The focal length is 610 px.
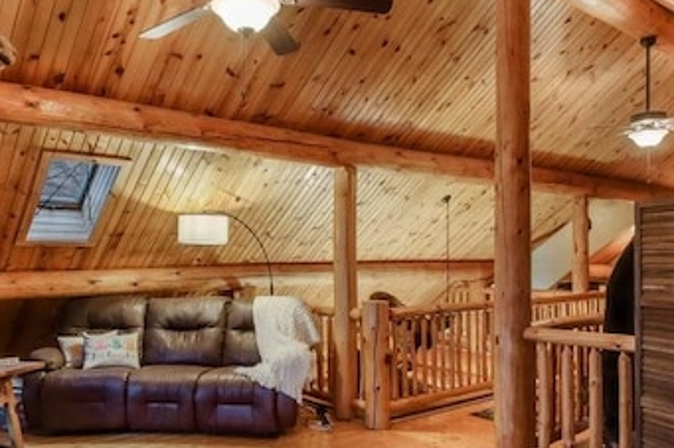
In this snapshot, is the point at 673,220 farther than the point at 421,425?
No

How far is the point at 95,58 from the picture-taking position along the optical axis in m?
3.83

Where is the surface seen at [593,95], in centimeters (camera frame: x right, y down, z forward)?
(258, -128, 634)

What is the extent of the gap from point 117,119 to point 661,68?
522 centimetres

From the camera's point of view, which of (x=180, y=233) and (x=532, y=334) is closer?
(x=532, y=334)

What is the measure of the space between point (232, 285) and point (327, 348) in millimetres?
1426

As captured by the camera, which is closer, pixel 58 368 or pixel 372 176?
pixel 58 368

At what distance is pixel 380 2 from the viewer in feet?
8.79

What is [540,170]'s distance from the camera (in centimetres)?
722

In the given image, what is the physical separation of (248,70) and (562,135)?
3.94 m

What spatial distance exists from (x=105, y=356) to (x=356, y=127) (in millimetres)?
2851

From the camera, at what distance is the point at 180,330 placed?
512 centimetres

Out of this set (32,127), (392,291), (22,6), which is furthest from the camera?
(392,291)

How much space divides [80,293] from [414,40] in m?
3.47

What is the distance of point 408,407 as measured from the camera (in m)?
5.06

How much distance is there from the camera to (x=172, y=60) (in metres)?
4.10

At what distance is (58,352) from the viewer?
4.69 metres

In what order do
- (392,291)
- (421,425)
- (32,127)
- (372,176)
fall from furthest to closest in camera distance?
(392,291)
(372,176)
(421,425)
(32,127)

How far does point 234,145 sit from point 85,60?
1221 mm

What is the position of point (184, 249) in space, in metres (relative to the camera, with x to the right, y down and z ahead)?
(-1.49, 0.26, 5.85)

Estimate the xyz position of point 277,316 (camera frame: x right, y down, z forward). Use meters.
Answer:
(-0.49, 0.75, 4.84)

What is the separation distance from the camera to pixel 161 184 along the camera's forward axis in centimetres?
519

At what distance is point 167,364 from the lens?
4916 mm
